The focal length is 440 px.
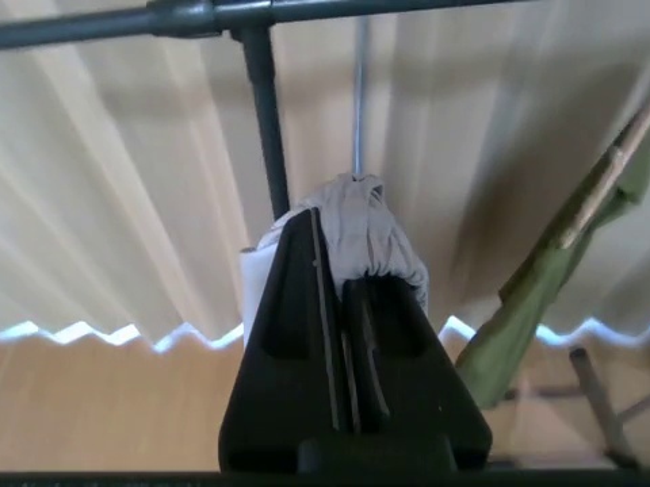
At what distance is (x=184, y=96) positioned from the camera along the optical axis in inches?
23.94

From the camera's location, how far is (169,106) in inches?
24.41

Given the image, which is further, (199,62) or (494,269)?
(494,269)

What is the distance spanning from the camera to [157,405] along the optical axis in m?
1.258

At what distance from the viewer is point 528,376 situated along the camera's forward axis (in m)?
1.255

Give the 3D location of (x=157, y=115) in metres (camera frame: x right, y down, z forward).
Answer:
(-0.247, -0.189, 0.634)

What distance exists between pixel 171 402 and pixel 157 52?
103.1cm

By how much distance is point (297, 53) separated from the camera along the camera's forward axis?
0.562 m

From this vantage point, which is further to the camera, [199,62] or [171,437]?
[171,437]

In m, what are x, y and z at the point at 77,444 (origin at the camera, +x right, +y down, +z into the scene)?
(-0.707, 0.576, 1.203)

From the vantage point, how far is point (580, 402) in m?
1.220

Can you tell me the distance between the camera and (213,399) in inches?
49.84

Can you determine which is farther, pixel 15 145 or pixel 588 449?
pixel 588 449

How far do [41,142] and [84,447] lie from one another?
0.943 meters

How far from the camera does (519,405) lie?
121.5cm

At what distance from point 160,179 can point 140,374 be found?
2.691 feet

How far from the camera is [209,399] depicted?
4.143ft

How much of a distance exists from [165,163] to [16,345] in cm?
110.7

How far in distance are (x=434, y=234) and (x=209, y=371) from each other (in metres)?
0.809

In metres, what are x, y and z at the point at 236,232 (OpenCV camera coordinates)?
(-0.179, -0.023, 0.875)

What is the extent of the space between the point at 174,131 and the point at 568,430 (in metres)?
1.198
